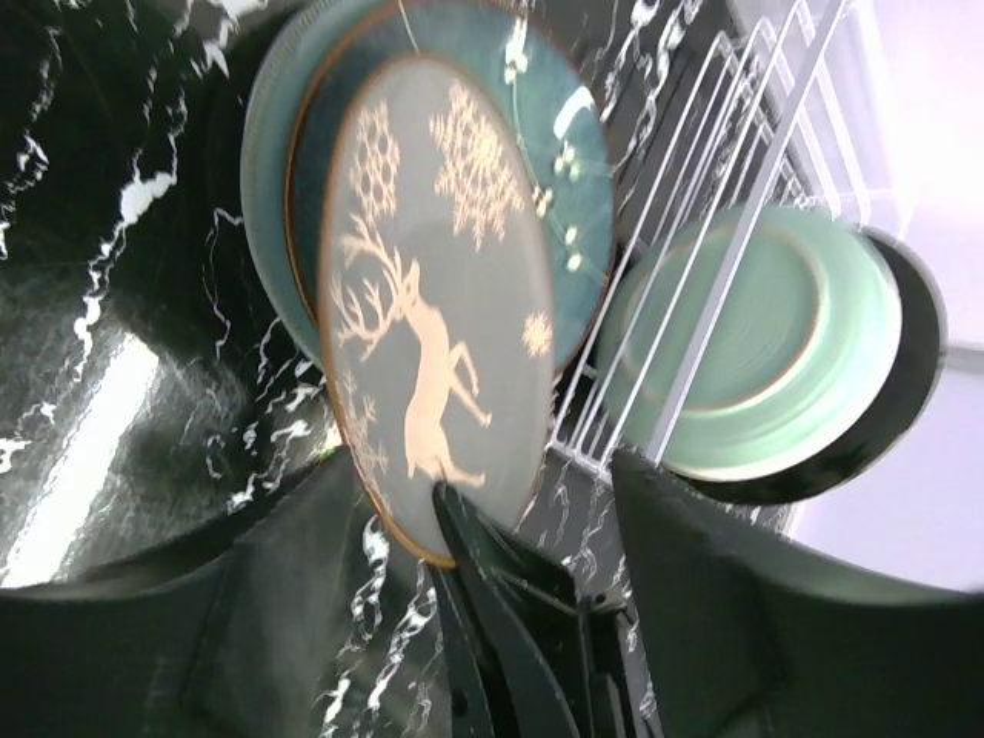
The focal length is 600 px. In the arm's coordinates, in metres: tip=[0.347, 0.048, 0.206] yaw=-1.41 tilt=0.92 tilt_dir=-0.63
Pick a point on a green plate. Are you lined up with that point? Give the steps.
Green plate: pixel (804, 342)
Going straight down, the gripper lands at: (351, 393)
Offset right in the image ~ 0.276 m
Offset up in the image ~ -0.013 m (measured in the arm's xy plane; from this camera angle, the point appears above the landing spot)
Image right, in the arm's axes = (cos(yaw), sin(yaw)) = (cos(-1.41), sin(-1.41)) = (0.160, -0.987)
Image up, in the arm's axes = (-sin(yaw), cos(yaw)) = (0.987, 0.160)
Move = offset right * image right + offset up * image up = 0.276 * (0.160, -0.987) + (-0.013) * (0.987, 0.160) = (0.031, -0.274) m
Target = tip + move = (0.347, 0.048) + (0.031, -0.274) = (0.378, -0.226) m
Length of the move = sqrt(0.031**2 + (-0.274)**2) = 0.276 m
Lined up (within 0.02 m)? 0.276 >= 0.02, so no
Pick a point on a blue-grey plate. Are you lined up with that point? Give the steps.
Blue-grey plate: pixel (531, 83)
Going straight down, the gripper lands at: (351, 393)
Offset right in the image ~ 0.162 m
Offset up in the image ~ 0.126 m
Image right, in the arm's axes = (cos(yaw), sin(yaw)) = (cos(-1.41), sin(-1.41)) = (0.160, -0.987)
Image up, in the arm's axes = (-sin(yaw), cos(yaw)) = (0.987, 0.160)
Move = offset right * image right + offset up * image up = 0.162 * (0.160, -0.987) + 0.126 * (0.987, 0.160) = (0.150, -0.140) m
Target = tip + move = (0.347, 0.048) + (0.150, -0.140) = (0.497, -0.092) m
Length of the move = sqrt(0.150**2 + (-0.140)**2) = 0.205 m
Lined up (within 0.02 m)? 0.205 >= 0.02, so no
